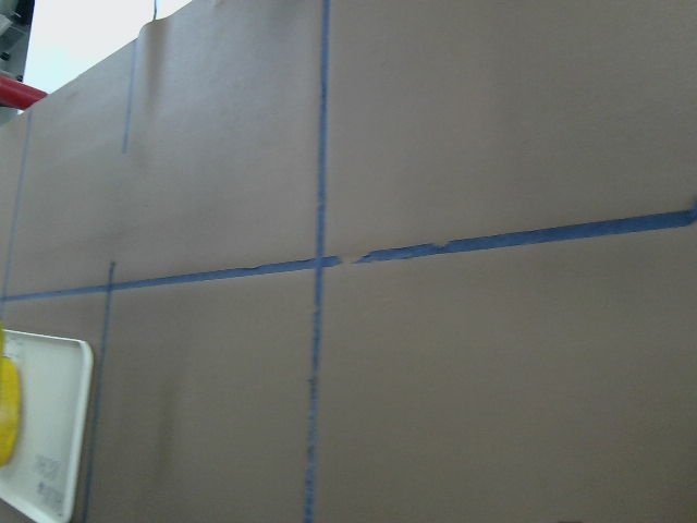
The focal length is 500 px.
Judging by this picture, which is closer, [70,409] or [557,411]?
[557,411]

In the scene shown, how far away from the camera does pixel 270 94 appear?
577 mm

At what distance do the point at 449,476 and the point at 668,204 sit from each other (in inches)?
9.66

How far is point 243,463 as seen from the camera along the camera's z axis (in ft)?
1.685

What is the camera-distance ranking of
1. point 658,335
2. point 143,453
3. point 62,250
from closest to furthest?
1. point 658,335
2. point 143,453
3. point 62,250

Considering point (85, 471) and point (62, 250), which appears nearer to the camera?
point (85, 471)

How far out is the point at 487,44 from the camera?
419 millimetres

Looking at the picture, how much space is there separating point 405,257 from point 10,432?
0.770m

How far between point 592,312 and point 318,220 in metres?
0.266

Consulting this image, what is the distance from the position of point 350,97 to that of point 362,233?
5.61 inches

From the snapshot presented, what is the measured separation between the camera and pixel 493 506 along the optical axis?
359 millimetres

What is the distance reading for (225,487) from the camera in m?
0.522

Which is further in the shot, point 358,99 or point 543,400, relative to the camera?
point 358,99

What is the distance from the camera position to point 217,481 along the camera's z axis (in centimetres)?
53.1

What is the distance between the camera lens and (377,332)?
0.441 metres

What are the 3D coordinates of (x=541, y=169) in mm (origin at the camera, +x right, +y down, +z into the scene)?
(143, -67, 375)

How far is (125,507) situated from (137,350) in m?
0.192

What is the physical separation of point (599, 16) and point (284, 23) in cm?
34.8

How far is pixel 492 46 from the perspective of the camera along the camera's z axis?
0.415 metres

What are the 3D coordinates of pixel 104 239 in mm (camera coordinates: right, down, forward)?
(-372, -31, 762)

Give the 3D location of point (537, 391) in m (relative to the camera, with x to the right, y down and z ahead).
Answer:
(0.132, 0.093, 0.353)

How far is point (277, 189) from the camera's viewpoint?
547 millimetres

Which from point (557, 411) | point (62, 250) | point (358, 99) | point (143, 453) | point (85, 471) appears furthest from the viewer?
point (62, 250)
